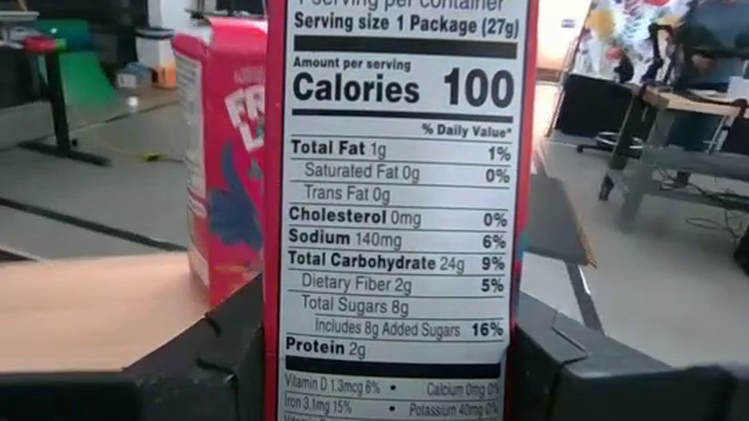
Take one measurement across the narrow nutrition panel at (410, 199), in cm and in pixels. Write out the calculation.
Physical size ~ 3.7 cm
Endpoints: (281, 196), (523, 202)
Size in pixels = sqrt((523 - 281)**2 + (202 - 196)**2) = 242 px
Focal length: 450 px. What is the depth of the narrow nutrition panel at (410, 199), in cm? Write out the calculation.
Depth = focal length * physical size / size in pixels = 450 * 3.7 / 242 = 6.9 cm
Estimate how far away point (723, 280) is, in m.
2.323
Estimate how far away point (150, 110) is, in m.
4.400
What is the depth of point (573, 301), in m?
2.055
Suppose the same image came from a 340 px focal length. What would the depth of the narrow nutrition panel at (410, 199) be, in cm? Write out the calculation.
Depth = focal length * physical size / size in pixels = 340 * 3.7 / 242 = 5.2 cm
